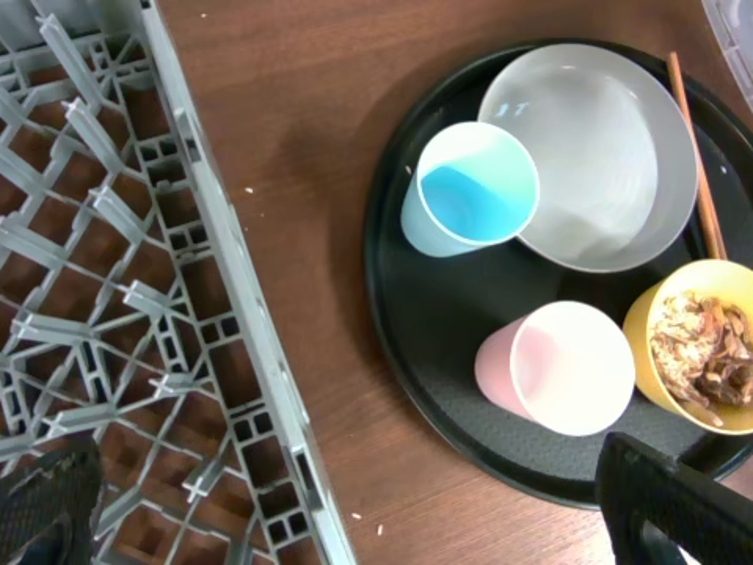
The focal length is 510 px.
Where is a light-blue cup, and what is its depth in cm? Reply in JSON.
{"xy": [469, 204], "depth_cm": 36.1}
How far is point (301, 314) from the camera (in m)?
0.366
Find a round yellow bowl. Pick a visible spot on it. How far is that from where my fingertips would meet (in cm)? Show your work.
Where the fingertips would meet: pixel (348, 464), depth ≈ 9.5 cm
Round yellow bowl: pixel (720, 280), depth ≈ 37.5 cm
Ahead = object depth − fingertip depth = 37.5 − 9.5 = 28.0 cm
Right of the fingertips ≈ 27.3 cm
Down from the fingertips ≈ -3.6 cm
Distance = √(ahead² + right² + down²) = √(28.0² + 27.3² + (-3.6)²) = 39.3 cm
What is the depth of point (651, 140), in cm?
42.1
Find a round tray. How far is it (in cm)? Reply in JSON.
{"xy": [444, 300], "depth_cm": 37.9}
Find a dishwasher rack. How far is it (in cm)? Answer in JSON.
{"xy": [79, 214], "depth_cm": 33.9}
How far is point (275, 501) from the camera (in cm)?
32.6
